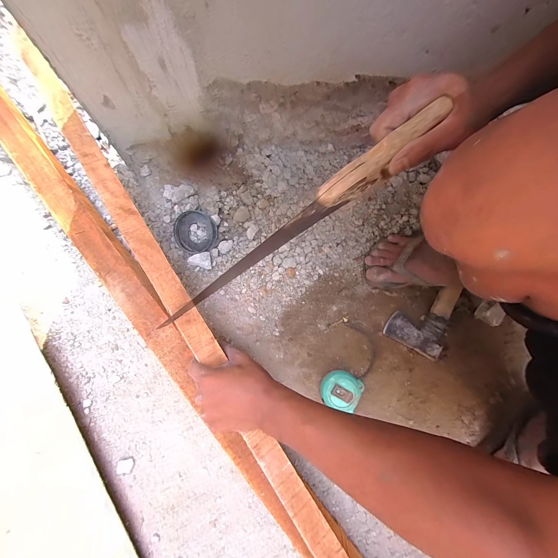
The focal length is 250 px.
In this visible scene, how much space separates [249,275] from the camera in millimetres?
485

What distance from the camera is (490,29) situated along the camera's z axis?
1.048ft

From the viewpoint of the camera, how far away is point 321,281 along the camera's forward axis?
0.49 metres

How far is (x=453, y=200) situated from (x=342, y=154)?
18.11 inches

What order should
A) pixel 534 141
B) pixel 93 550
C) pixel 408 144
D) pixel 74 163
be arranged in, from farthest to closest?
pixel 74 163, pixel 93 550, pixel 408 144, pixel 534 141

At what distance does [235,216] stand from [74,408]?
464 mm

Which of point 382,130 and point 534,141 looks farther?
point 382,130

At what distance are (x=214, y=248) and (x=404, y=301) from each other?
1.303ft

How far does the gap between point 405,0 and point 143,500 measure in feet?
2.63

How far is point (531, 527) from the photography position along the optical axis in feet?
0.46

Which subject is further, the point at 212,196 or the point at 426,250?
the point at 212,196

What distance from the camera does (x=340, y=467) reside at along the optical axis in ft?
0.74

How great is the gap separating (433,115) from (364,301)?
333 mm

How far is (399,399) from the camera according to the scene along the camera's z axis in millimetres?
445

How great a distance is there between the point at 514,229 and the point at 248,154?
497mm

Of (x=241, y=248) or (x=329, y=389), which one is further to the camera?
(x=241, y=248)

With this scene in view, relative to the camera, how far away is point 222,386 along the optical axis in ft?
1.01

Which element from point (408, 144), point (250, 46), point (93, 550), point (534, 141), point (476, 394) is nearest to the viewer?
point (534, 141)

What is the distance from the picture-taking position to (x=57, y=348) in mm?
470

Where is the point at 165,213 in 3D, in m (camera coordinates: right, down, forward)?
(-0.229, -0.134, 0.499)

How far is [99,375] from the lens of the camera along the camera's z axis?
46.4 centimetres

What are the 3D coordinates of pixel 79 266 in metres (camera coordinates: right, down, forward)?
(-0.407, -0.025, 0.504)

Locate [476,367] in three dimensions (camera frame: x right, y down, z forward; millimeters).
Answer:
(389, 175, 484)
